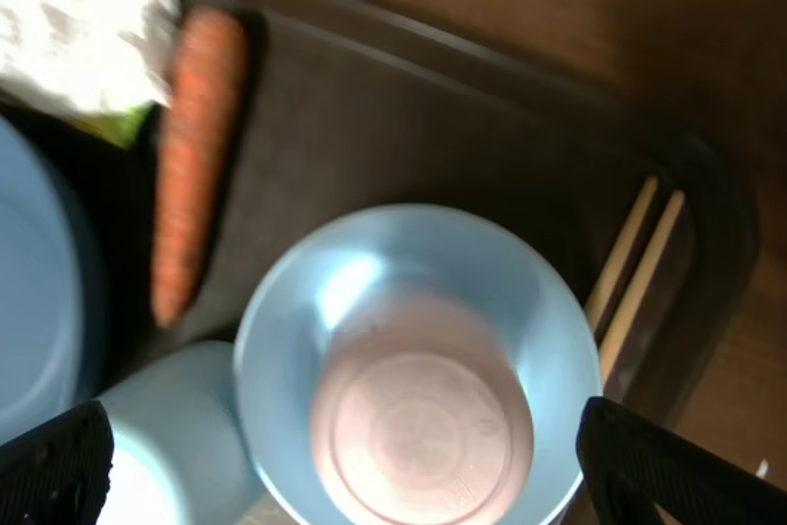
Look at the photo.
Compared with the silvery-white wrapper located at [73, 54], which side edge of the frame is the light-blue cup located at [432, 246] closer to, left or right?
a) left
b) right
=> b)
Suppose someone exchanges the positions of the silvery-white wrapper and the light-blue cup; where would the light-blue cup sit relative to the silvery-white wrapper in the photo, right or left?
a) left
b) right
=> a)
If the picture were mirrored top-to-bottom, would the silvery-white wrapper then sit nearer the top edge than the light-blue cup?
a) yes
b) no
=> b)
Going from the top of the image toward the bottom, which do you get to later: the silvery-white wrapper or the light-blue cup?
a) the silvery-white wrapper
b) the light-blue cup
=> b)
